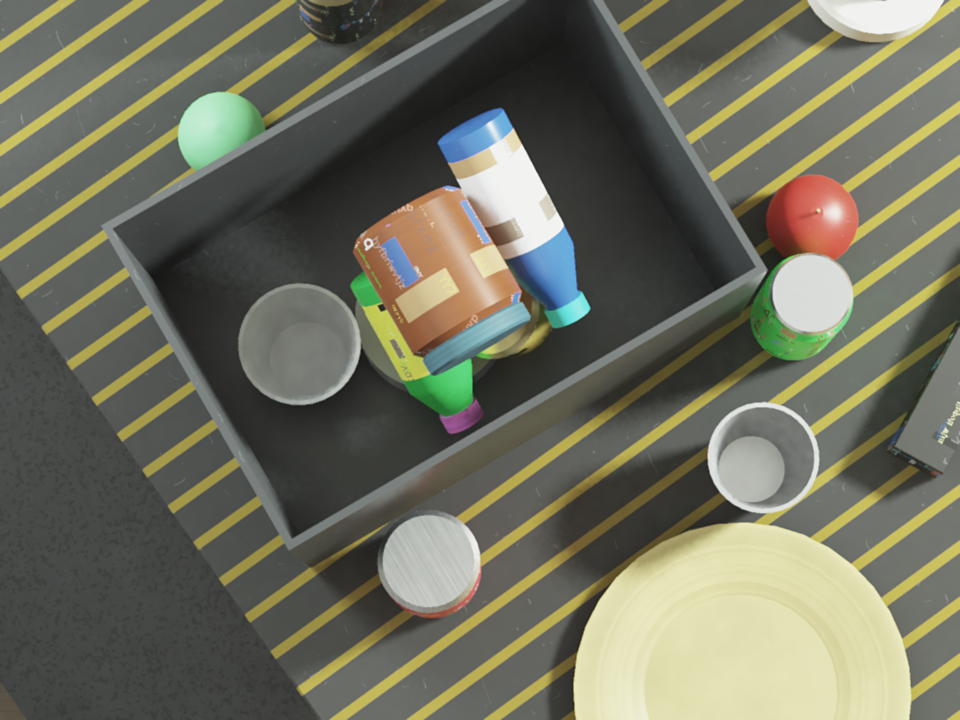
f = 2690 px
Report the depth value at the bottle at (516, 212). Give it in m. No need to be exact.
1.9 m.
Point (901, 471) is less than 5 m from camera, true? Yes or no?
Yes.
Please report the distance between the lens and the cup at (763, 457). Give it in m. No need to be exact.
2.0 m.
What is the true 3D distance from point (689, 572) to the bottle at (516, 212)? Give it in m. No need to be exact.
0.3 m.
The jar at (441, 279) is how far from the camera? Give it in m. No need to be exact.
1.8 m.
Find the distance between point (783, 344) and the camera. Give it in m. No need to be exact.
2.0 m.
Estimate the camera's range to point (689, 572). Give it in m. No need to be exact.
2.0 m.
